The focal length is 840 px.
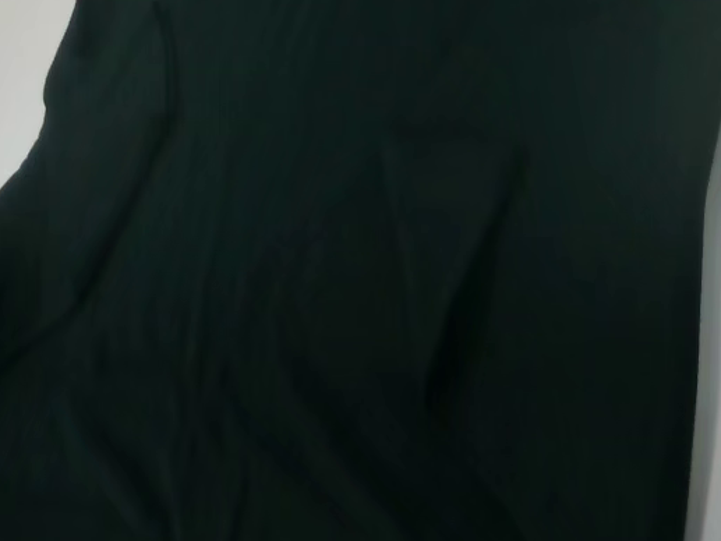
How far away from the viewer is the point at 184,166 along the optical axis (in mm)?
436

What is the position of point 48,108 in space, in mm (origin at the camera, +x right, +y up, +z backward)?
(-214, 111, -581)

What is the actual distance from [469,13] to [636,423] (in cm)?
18.1

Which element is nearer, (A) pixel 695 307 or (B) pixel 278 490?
(A) pixel 695 307

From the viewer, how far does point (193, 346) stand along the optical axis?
0.373 metres

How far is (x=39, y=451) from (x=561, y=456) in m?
0.287

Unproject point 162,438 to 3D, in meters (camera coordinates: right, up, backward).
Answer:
(-0.086, -0.073, -0.363)

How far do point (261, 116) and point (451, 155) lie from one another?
12.9 centimetres

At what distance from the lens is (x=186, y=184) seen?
42.8 centimetres

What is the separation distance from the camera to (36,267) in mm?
496

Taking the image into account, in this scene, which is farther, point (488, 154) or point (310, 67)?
point (310, 67)

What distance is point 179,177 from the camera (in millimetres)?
436

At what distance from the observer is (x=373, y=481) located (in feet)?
0.920

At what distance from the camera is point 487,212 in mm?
292

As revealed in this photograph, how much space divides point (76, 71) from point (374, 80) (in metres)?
0.290

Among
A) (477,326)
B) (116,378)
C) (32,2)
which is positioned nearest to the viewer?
(477,326)

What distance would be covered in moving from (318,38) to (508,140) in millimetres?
141

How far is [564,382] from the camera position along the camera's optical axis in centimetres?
25.3

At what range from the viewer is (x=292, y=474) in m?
0.306

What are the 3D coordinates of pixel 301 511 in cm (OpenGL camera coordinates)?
(-2.1, -8.5, -29.7)

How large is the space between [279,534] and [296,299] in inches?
3.61

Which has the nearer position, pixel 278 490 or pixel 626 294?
pixel 626 294

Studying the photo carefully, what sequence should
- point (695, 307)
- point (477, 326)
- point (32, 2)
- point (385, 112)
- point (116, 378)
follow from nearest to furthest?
point (695, 307)
point (477, 326)
point (385, 112)
point (116, 378)
point (32, 2)
